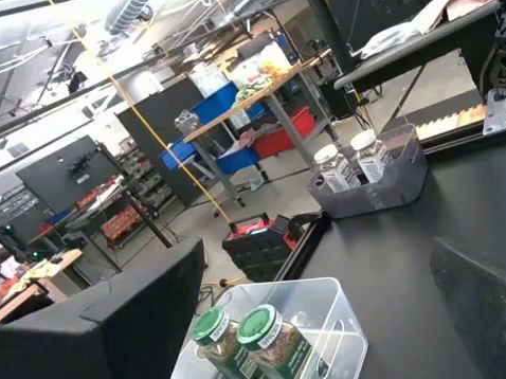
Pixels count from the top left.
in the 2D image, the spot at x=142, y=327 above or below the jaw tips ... below
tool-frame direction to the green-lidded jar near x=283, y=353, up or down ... down
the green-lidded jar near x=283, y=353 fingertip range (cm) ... 24.3
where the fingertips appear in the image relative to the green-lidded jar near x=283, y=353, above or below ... above
